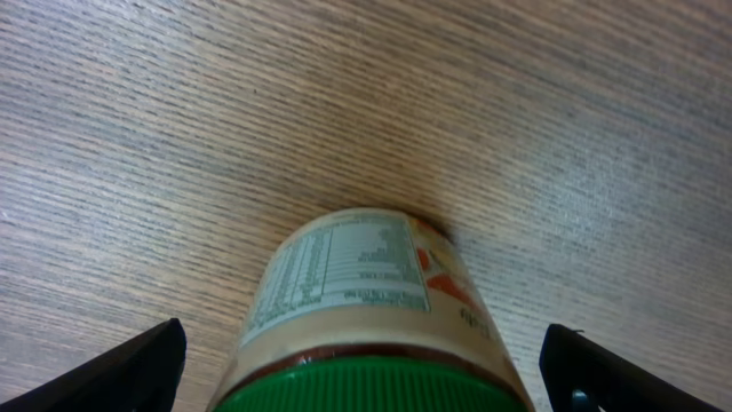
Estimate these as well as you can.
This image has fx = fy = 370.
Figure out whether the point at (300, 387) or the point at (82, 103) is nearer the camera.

The point at (300, 387)

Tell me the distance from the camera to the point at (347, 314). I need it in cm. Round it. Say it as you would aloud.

Seven centimetres

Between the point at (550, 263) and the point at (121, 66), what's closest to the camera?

The point at (121, 66)

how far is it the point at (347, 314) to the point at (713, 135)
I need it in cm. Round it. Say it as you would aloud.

Twelve centimetres

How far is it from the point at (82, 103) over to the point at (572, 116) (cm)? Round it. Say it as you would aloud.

Fourteen centimetres

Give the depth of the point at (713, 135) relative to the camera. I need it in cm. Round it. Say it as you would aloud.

Eleven centimetres

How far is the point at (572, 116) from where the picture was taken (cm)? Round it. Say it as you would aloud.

Eleven centimetres

